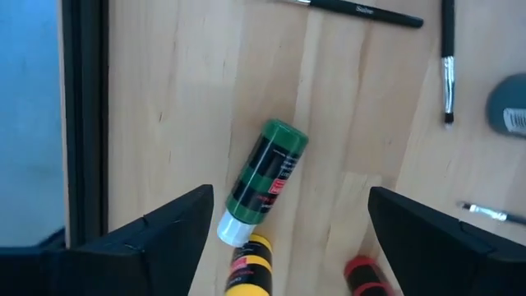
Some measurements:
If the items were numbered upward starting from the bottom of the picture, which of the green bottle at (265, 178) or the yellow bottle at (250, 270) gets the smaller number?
The yellow bottle

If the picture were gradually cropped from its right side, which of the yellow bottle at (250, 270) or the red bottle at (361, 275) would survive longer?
The yellow bottle

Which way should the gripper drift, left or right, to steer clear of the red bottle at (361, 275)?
Left

